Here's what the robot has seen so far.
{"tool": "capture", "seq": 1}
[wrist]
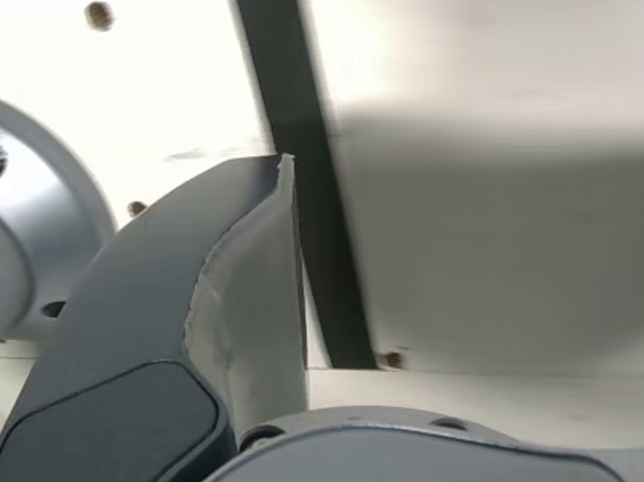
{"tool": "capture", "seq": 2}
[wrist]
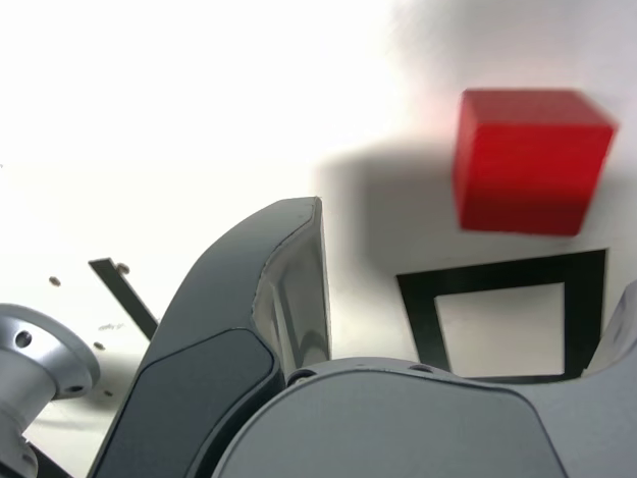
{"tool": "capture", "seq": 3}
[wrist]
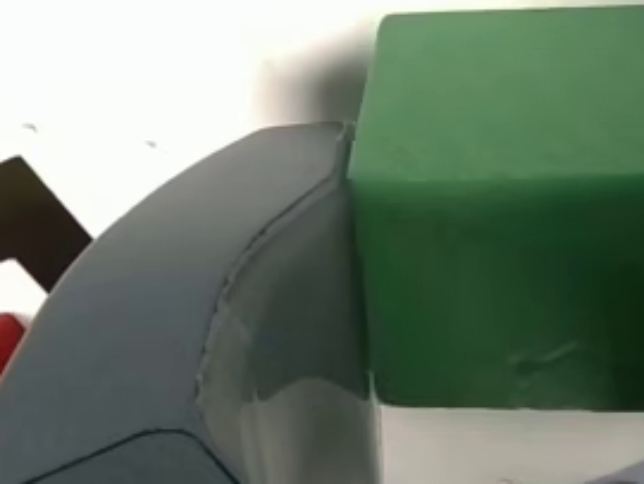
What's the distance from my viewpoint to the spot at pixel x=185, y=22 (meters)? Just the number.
0.142
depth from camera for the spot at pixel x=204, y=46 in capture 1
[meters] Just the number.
0.174
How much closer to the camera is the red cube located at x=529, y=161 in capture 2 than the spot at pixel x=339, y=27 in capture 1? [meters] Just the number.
0.040
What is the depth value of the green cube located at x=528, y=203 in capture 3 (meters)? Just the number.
0.099
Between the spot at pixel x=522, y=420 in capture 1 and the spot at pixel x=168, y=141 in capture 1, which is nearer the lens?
spot at pixel x=168, y=141 in capture 1
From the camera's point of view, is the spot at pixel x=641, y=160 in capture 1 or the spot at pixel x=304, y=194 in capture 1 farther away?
spot at pixel x=304, y=194 in capture 1
